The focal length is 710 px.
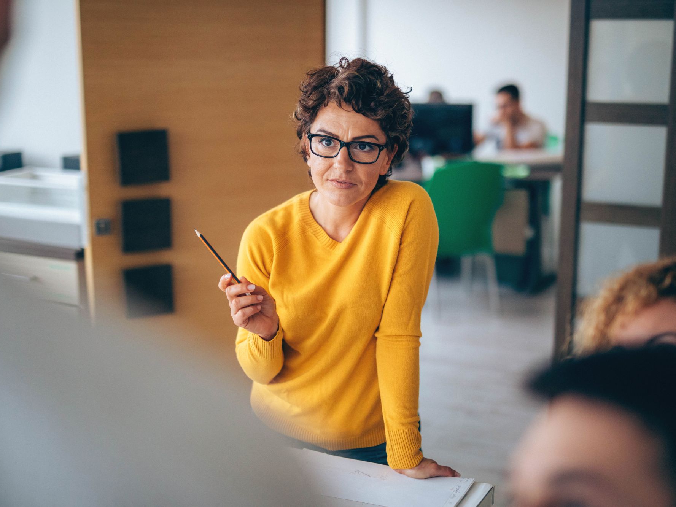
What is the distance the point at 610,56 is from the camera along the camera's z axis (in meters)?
3.01

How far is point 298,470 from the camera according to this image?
0.45 meters

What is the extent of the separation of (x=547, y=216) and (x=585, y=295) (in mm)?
2632

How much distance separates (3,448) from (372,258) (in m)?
1.00

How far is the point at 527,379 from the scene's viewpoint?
338 mm

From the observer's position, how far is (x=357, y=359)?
1367 mm

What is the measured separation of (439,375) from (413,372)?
2606 mm

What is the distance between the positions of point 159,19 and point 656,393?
2.64 m

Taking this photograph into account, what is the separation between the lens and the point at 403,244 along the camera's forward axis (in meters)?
1.34

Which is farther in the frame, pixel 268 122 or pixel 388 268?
pixel 268 122

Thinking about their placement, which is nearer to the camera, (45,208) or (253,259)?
(253,259)

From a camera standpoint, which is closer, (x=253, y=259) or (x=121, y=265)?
(x=253, y=259)

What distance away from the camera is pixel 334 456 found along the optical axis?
1332mm

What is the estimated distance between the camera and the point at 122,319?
1.83ft

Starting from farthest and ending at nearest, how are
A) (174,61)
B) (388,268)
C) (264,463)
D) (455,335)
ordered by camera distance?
(455,335)
(174,61)
(388,268)
(264,463)

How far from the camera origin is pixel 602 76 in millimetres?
3036

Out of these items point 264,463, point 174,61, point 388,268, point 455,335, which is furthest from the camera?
point 455,335

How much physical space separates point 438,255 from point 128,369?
4.64 metres

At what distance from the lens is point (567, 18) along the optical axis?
8.01m

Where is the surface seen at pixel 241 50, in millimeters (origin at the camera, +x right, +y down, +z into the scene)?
(-385, -812, 2841)

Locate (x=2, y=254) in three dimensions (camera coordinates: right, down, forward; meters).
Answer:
(-0.22, 0.00, 0.46)

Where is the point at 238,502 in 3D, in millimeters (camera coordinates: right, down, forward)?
(-59, 149, 424)

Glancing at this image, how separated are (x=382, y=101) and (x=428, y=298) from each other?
394 centimetres
